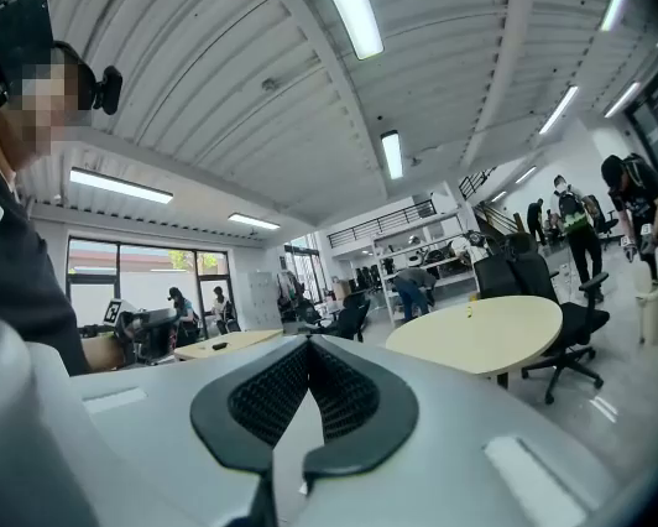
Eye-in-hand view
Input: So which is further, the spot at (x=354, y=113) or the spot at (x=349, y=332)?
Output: the spot at (x=349, y=332)
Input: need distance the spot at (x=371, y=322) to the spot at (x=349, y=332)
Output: around 2.6 m
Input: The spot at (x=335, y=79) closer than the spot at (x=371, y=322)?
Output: yes
